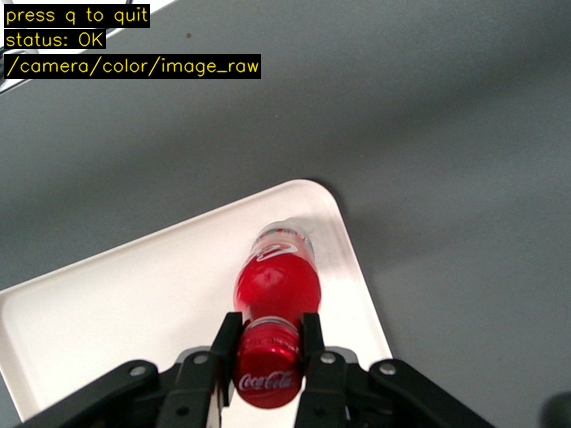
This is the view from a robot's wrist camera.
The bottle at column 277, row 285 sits 15.8 cm from the camera.
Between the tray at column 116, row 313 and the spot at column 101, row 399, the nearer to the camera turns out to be the spot at column 101, row 399.
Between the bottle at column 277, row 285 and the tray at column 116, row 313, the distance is 24.7 cm.
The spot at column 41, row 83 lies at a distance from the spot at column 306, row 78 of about 24.6 cm.
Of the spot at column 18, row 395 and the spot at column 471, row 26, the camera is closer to the spot at column 471, row 26.
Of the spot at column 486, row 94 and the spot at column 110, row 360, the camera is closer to the spot at column 486, row 94.
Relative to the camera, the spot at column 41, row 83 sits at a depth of 31.7 cm.
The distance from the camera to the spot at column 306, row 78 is 30.0 cm.
